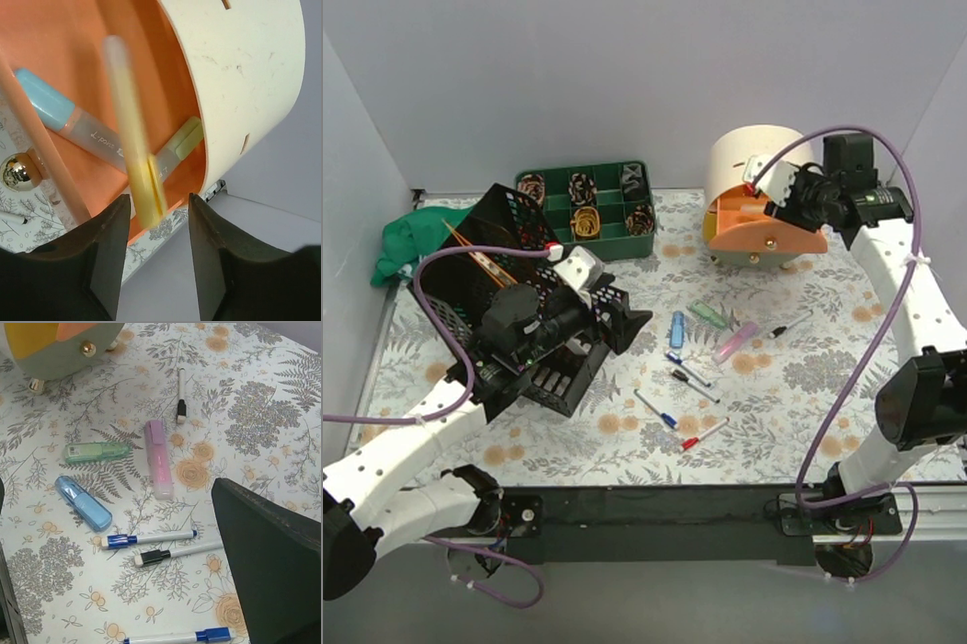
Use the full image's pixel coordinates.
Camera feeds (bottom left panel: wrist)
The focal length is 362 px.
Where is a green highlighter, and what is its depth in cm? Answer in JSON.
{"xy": [96, 452], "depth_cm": 46.9}
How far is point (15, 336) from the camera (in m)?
0.418
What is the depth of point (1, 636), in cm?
34.4
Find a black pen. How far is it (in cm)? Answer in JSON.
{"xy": [180, 398], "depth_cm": 54.3}
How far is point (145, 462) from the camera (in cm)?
47.9
